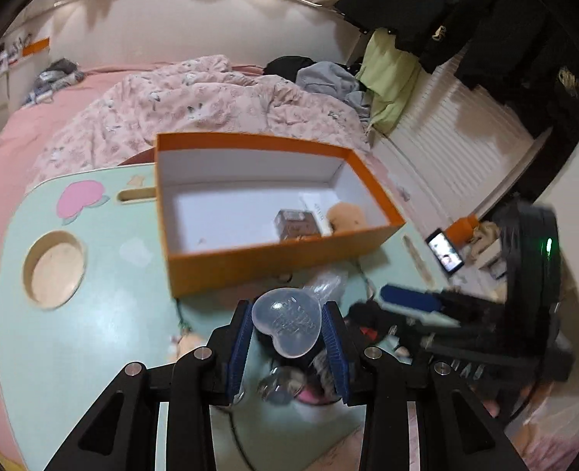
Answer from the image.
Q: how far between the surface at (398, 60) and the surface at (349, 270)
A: around 0.996 metres
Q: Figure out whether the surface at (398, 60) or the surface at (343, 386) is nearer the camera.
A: the surface at (343, 386)
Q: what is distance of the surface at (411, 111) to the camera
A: around 0.833 metres
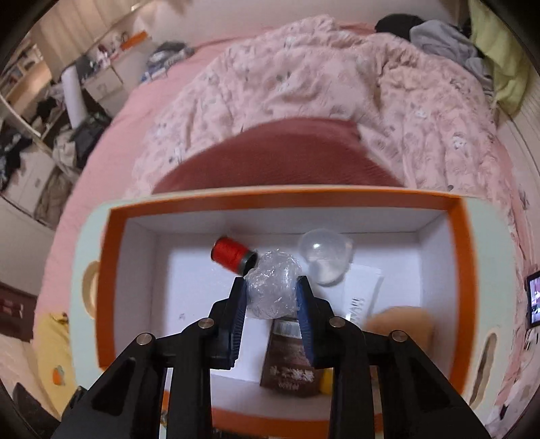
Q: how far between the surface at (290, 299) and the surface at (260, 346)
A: around 0.053 metres
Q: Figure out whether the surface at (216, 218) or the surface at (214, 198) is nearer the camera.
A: the surface at (214, 198)
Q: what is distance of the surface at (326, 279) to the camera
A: around 0.147 metres
